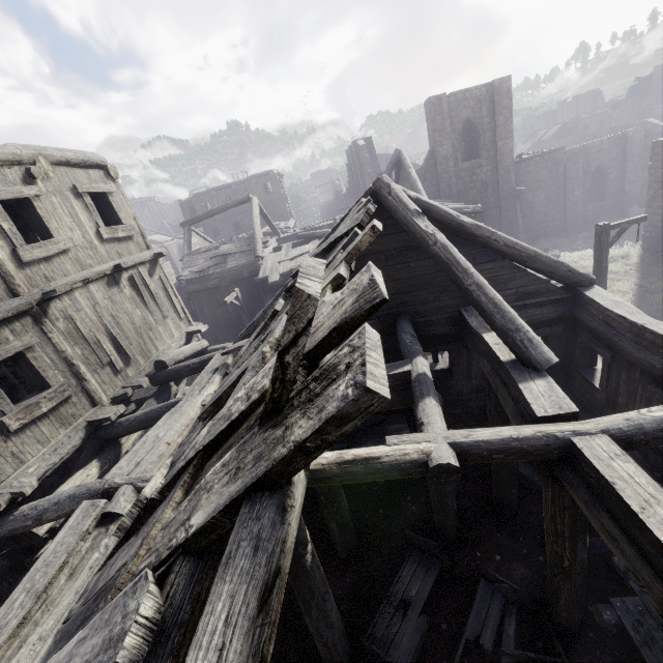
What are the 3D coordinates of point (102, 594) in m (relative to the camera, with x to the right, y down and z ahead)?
(-1.80, 2.06, 2.60)

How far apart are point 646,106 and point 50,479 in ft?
325

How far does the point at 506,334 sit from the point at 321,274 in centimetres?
505

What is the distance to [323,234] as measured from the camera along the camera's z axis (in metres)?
17.9

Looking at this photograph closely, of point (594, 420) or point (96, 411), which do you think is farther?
point (96, 411)

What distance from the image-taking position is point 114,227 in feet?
30.7

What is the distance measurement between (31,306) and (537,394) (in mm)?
9360

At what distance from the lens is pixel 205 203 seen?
38.9m

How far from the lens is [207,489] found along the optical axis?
5.53 feet

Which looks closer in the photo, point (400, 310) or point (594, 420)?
point (594, 420)

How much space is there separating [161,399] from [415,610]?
7.79 meters

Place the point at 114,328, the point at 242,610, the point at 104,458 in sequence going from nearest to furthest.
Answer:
the point at 242,610, the point at 104,458, the point at 114,328

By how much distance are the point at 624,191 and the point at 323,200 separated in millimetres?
43587

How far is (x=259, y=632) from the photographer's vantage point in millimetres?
937

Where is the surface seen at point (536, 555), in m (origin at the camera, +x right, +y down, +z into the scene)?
(4.60, 5.04, 7.45)

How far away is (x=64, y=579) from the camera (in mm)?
3791

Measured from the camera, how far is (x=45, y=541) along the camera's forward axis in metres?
5.81

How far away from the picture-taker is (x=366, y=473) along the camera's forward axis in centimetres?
426

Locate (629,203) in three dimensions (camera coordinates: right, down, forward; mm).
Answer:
(24553, -10547, 27328)

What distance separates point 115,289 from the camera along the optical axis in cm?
897

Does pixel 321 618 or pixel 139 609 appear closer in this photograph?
pixel 139 609

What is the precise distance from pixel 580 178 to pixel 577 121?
3251 cm

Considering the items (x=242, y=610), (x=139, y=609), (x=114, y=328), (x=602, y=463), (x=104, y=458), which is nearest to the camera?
(x=242, y=610)
